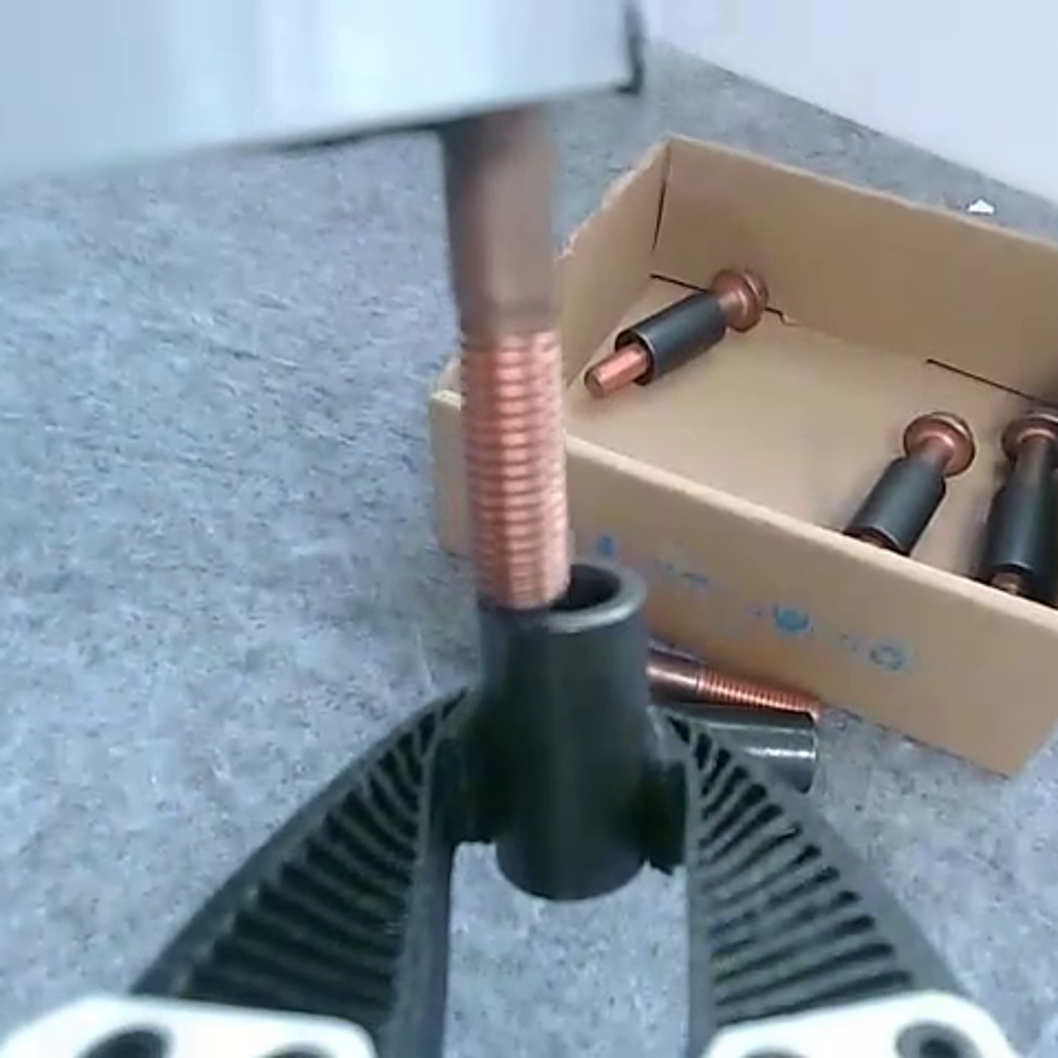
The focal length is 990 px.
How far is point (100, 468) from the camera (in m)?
0.26
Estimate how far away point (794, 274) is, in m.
0.33
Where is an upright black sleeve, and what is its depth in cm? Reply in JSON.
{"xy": [569, 737], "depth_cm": 10.3}
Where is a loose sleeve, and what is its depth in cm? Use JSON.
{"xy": [799, 757], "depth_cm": 21.8}
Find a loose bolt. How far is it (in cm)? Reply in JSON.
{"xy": [746, 691], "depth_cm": 23.0}
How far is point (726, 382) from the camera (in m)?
0.32
